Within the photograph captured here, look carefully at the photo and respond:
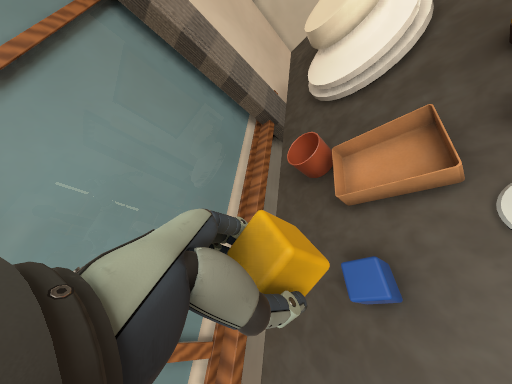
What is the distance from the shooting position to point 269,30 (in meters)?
1.527

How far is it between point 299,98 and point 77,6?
799 mm

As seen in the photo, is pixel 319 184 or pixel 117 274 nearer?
pixel 117 274

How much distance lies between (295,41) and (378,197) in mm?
1878

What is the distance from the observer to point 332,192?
19.35 inches

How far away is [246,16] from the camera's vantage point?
131.7cm

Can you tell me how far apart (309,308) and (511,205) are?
14.83 inches

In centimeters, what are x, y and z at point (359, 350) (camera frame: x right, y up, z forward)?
(18.2, -27.9, 31.8)

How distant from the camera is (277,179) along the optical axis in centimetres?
104.0

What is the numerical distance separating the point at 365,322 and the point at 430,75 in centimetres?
56.3

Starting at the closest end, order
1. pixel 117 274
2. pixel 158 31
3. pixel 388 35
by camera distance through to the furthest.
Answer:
pixel 117 274 → pixel 388 35 → pixel 158 31

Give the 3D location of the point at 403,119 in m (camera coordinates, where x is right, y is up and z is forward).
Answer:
(0.310, 0.153, 0.381)

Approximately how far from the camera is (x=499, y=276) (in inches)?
9.64

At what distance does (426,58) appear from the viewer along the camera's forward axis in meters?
0.452

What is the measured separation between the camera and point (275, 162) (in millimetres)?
1072

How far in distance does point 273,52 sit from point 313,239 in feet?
5.240

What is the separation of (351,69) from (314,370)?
0.761 meters

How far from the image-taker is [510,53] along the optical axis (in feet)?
1.097

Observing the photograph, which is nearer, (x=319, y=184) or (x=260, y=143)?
(x=319, y=184)

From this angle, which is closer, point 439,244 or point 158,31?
point 439,244

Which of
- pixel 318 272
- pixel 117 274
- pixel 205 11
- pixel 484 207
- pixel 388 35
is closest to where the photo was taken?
pixel 117 274

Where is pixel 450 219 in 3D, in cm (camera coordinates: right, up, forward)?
(32.5, -4.6, 30.2)

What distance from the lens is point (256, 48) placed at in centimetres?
128.9
